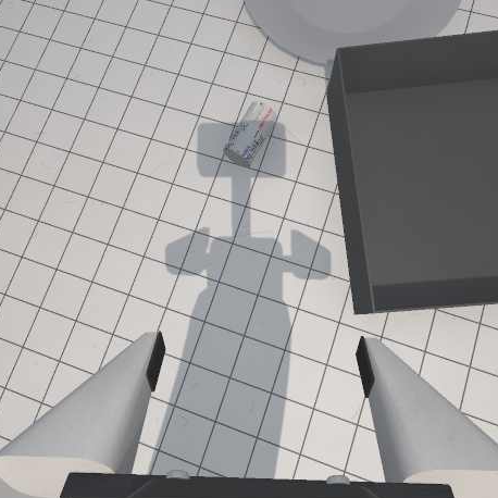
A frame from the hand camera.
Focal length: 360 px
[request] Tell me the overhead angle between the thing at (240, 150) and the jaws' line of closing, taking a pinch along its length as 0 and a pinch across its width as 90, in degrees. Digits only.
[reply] 62
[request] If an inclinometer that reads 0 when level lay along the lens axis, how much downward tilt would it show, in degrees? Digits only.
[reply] 78
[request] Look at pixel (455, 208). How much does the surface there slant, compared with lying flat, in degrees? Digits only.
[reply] 0
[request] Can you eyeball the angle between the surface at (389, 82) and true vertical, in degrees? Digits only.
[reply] 0
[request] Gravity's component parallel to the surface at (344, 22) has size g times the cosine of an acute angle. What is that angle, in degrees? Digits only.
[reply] 90
